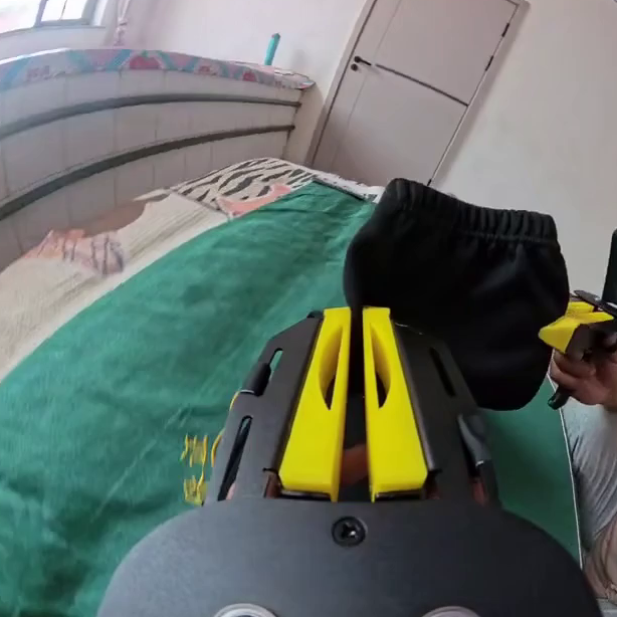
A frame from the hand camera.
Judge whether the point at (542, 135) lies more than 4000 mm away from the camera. No
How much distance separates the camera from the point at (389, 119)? 2379 mm
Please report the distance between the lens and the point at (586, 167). 1842 mm
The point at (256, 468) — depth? 65 mm
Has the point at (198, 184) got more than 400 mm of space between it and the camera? Yes
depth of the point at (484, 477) 53 mm
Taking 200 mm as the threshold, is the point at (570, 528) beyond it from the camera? Yes
